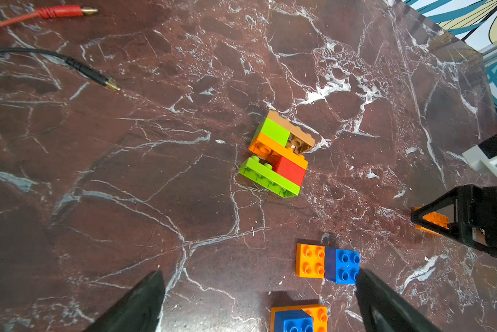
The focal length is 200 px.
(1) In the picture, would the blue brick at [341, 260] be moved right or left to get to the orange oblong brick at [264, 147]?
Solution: left
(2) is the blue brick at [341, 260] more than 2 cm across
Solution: yes
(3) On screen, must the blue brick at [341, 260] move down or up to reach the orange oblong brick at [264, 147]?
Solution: up
